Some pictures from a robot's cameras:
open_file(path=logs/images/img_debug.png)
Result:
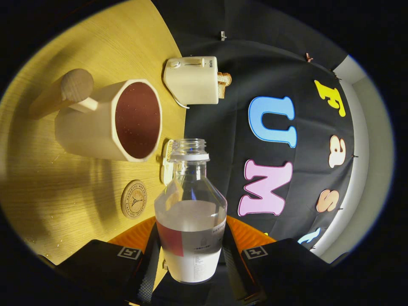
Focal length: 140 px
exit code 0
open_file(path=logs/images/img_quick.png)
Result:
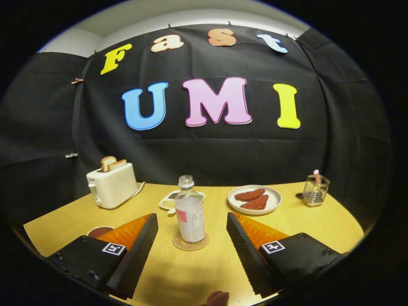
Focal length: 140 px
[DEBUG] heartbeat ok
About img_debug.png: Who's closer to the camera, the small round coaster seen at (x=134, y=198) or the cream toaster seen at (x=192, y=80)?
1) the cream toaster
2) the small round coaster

2

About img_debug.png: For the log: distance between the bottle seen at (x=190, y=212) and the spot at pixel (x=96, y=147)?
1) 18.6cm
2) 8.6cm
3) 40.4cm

2

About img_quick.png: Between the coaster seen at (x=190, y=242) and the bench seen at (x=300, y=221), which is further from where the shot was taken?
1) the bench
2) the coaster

1

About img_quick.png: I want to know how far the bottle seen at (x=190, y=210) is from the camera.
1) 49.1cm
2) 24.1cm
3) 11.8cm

2

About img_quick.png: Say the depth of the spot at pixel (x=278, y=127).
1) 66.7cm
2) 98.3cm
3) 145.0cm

1

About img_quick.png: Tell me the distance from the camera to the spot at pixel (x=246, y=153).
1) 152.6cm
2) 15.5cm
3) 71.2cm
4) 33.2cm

3

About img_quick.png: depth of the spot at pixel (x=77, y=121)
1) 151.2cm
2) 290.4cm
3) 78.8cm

3

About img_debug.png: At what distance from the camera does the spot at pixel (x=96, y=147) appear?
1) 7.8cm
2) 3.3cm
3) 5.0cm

1

